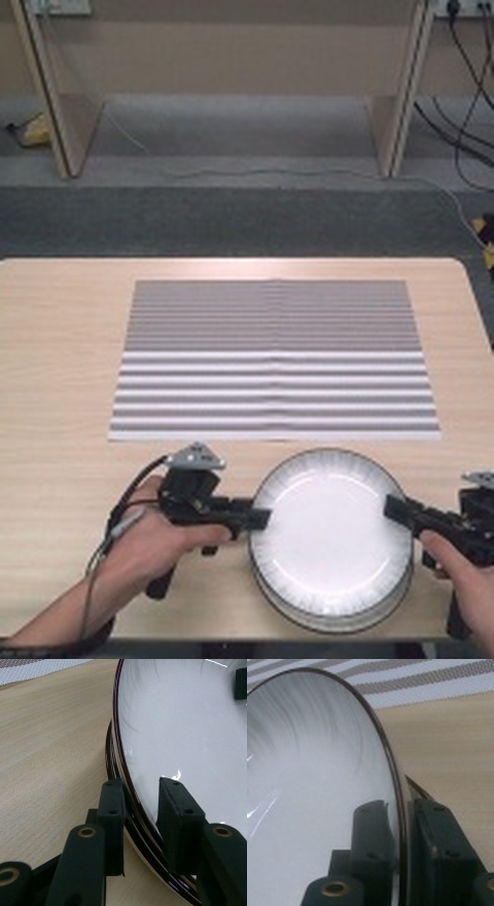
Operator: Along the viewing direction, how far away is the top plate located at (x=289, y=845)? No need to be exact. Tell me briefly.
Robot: 18 cm, roughly.
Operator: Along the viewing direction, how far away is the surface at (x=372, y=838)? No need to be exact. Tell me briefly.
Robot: 8 cm, roughly.
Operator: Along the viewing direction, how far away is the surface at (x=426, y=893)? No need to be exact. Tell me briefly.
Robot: 8 cm, roughly.
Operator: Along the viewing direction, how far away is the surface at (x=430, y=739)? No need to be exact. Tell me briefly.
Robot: 21 cm, roughly.
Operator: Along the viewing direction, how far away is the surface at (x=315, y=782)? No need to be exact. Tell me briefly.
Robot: 18 cm, roughly.
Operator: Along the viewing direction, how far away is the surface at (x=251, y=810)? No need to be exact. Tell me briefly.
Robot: 20 cm, roughly.
